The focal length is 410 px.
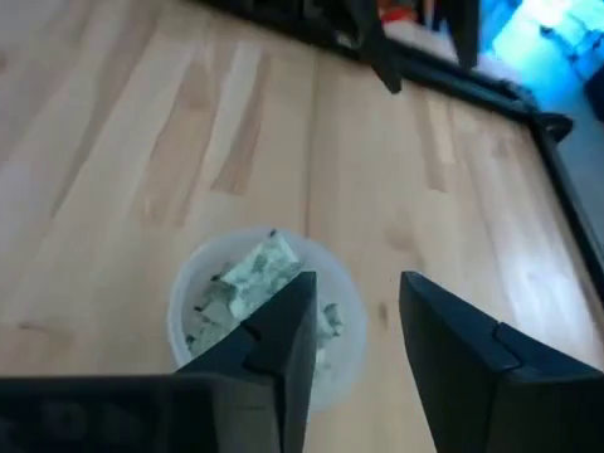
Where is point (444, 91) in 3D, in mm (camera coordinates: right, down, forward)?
(207, -196, 582)

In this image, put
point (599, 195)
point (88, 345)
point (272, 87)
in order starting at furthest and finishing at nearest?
point (599, 195)
point (272, 87)
point (88, 345)

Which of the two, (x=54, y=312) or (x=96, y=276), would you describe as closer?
(x=54, y=312)

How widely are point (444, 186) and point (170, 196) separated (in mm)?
298

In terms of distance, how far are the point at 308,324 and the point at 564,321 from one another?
1.385ft

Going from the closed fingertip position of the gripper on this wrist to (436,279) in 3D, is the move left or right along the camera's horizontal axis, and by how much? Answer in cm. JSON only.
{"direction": "right", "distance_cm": 10.9}

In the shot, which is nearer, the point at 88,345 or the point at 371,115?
the point at 88,345

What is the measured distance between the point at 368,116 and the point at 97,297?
0.353m

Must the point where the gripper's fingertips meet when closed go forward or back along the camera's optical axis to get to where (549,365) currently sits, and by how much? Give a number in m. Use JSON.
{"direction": "back", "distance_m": 0.050}

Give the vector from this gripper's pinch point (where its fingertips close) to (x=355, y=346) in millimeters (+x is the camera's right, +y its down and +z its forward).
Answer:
(12, 48, 115)

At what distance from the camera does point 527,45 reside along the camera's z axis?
3.240 meters

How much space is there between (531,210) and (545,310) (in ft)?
0.470

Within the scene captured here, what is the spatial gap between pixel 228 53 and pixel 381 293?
1.059 feet

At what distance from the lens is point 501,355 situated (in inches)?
2.45

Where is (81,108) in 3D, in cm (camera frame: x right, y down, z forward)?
(-18.9, -10.1, 36.3)

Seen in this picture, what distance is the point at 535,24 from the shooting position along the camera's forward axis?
360.1cm

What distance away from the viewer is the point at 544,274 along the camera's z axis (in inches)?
17.05

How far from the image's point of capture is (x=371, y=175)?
43.5cm

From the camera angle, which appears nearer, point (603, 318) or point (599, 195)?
point (603, 318)

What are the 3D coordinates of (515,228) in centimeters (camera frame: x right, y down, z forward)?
(24.9, 0.2, 46.3)

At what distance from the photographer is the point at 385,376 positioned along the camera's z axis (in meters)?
0.309

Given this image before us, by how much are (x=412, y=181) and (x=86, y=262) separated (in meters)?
0.323

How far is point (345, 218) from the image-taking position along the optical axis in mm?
388

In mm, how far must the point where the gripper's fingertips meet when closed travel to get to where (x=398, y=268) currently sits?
275

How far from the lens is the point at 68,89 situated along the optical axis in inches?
14.58

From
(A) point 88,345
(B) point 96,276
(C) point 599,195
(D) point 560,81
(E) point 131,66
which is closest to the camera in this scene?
(A) point 88,345

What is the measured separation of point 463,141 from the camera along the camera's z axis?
0.531m
